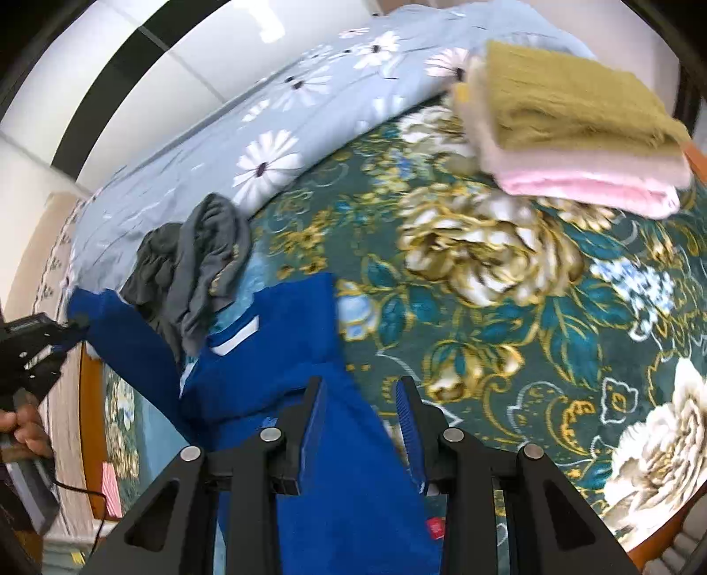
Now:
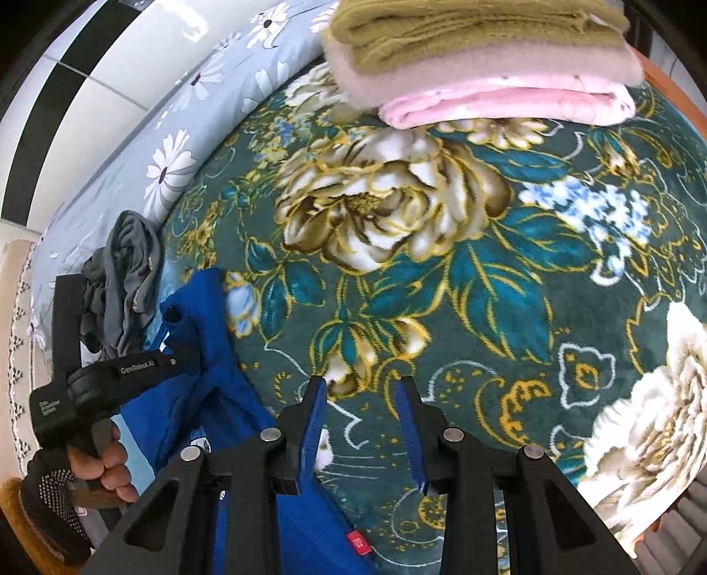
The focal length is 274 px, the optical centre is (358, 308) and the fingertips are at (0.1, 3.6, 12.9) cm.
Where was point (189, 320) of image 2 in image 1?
[289, 316]
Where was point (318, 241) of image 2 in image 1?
[441, 273]
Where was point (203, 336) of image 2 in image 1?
[304, 334]
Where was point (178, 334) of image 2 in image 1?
[273, 327]
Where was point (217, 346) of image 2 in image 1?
[320, 344]
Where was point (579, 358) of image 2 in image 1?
[615, 389]
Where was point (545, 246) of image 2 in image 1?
[603, 308]
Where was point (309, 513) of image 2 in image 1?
[395, 498]
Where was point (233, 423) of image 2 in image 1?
[332, 416]
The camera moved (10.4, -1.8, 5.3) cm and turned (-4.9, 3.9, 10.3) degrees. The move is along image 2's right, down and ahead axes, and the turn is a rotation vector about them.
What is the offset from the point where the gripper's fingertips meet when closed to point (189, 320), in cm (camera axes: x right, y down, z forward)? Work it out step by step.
In image 1: (289, 316)
Lens distortion: too large to triangulate
Estimated depth ~ 27.4 cm
Right of the camera ~ -19.6 cm
Down from the camera ~ 1.5 cm
Offset = (right, down, depth) - fingertips = (-19.6, 1.5, 27.4) - (0.1, 3.6, 12.9) = (-19.7, -2.1, 14.5) cm
Would closing now pinch that exact spot? no
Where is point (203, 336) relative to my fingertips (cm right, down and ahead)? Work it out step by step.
In image 1: (304, 334)
Lens distortion: too large to triangulate
Estimated depth ~ 26.5 cm
Right of the camera ~ -16.9 cm
Down from the camera ~ 3.1 cm
Offset = (right, down, depth) - fingertips = (-16.9, 3.1, 26.5) - (0.1, 3.6, 12.9) = (-17.0, -0.5, 13.6) cm
Would closing now pinch that exact spot? no
